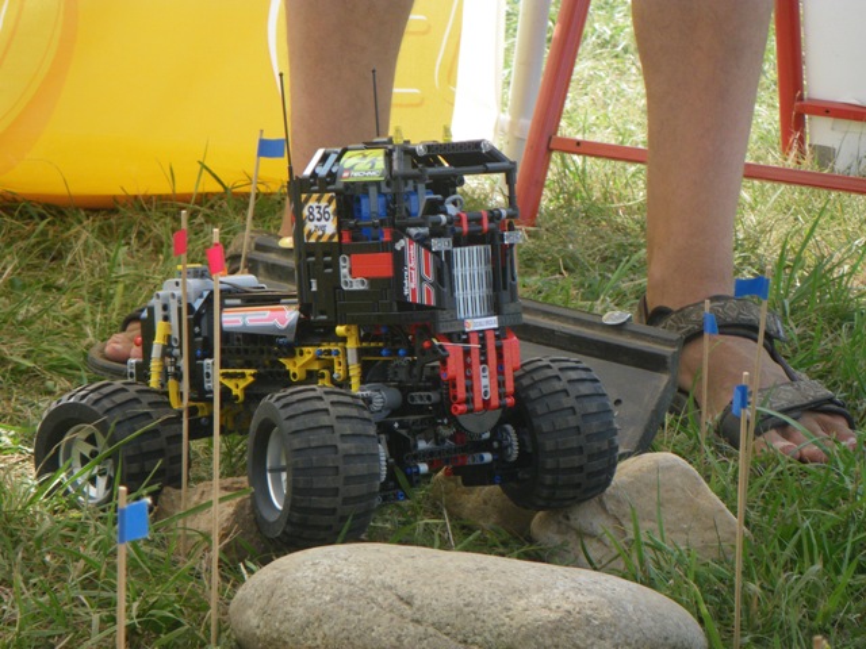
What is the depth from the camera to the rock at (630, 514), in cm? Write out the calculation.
Edge pixels: (531, 538), (734, 515)
Actual span across the line of sight ≈ 14.3 cm
Apparent span = √((734 - 531)² + (538 - 515)²) = 204 px
Focal length ≈ 3490 px
Distance from the camera = focal length · actual span / apparent span = 3490 · 14.3 / 204 = 244.6 cm
